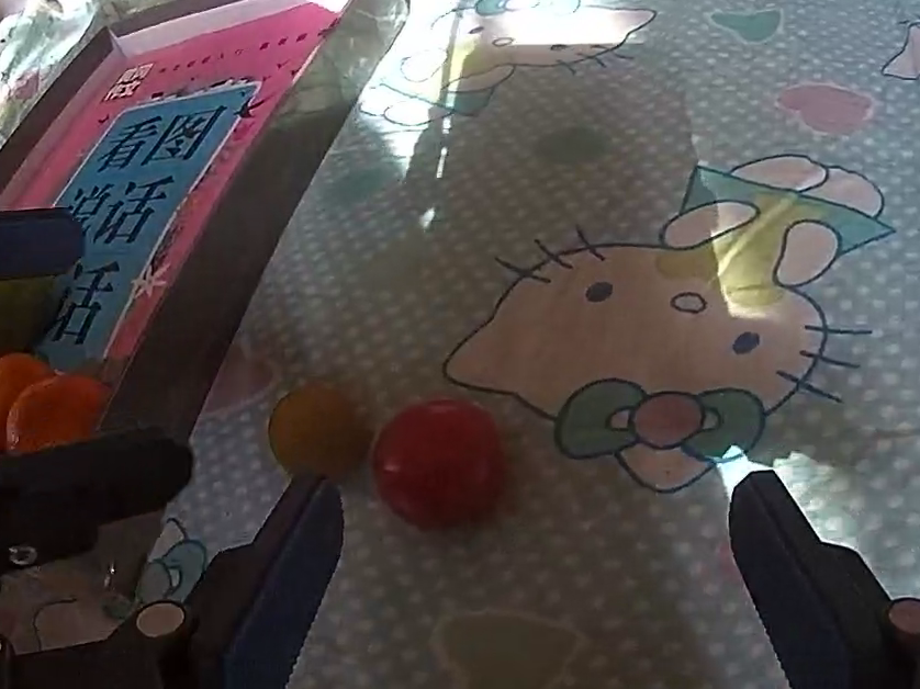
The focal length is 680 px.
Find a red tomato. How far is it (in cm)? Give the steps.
Location: (439, 450)
Edge pixels: (374, 475), (503, 452)
Apparent size = sqrt((503 - 374)^2 + (475 - 452)^2) = 131 px
Physical size ≈ 3.1 cm
Depth = focal length * physical size / apparent size = 680 * 3.1 / 131 = 16.1 cm
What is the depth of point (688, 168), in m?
0.211
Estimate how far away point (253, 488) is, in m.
0.174
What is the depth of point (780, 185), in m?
0.197
